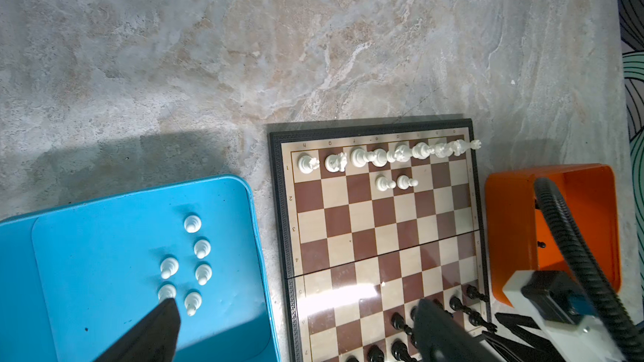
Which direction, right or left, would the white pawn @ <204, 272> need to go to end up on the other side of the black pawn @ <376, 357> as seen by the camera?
right
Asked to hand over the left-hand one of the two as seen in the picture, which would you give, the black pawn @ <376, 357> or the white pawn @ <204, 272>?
the white pawn
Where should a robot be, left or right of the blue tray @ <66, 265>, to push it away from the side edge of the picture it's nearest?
left
